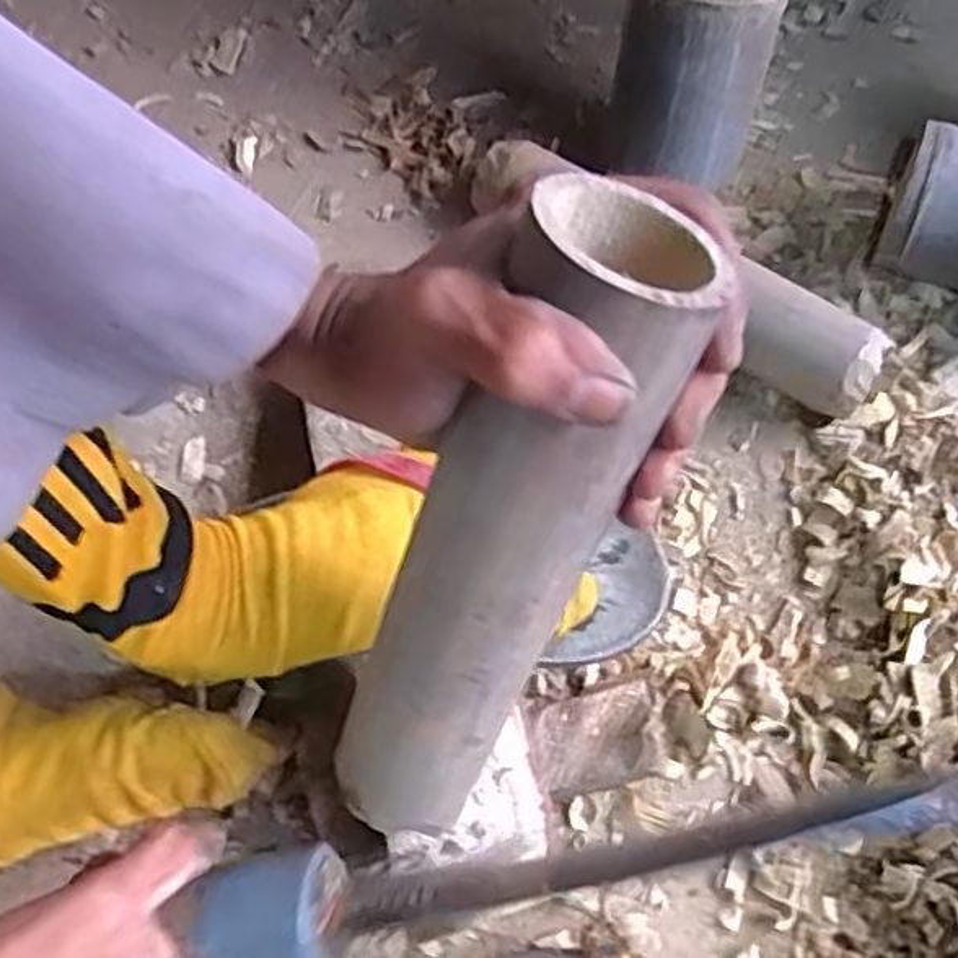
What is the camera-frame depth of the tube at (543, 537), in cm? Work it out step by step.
Edge pixels: (652, 194), (418, 834)
Physical span across the line of sight ≈ 21.0 cm
Span in the image = sqrt((652 - 418)^2 + (834 - 194)^2) = 681 px
Focal length ≈ 940 px
Distance from the camera = focal length * physical span / span in the image = 940 * 21.0 / 681 = 29.0 cm
